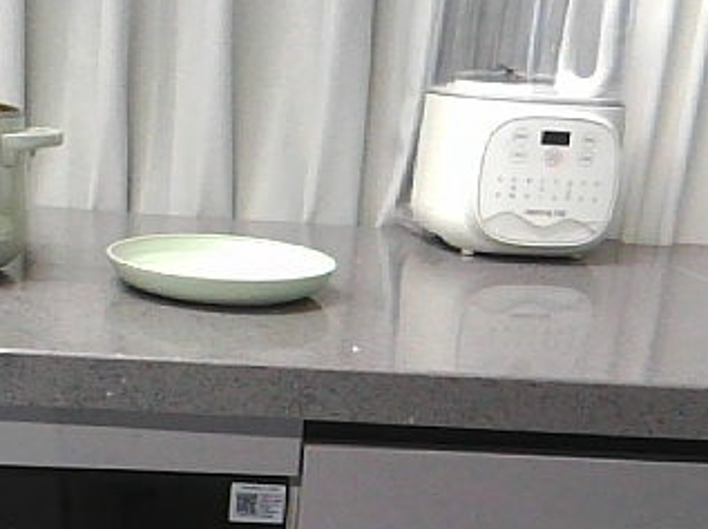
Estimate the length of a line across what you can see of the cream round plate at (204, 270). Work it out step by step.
True span ≈ 18.5 cm
Edges: (117, 270), (333, 270)
Span in pixels = 333 - 117 = 216 px
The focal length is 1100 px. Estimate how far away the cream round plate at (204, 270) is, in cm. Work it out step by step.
Depth = focal length · true span / span in pixels = 1100 · 18.5 / 216 = 94.2 cm
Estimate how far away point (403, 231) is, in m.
1.334
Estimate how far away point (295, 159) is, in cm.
134.6
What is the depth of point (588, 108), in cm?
114.0
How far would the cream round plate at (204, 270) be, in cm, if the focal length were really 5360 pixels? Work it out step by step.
Depth = focal length · true span / span in pixels = 5360 · 18.5 / 216 = 459.1 cm
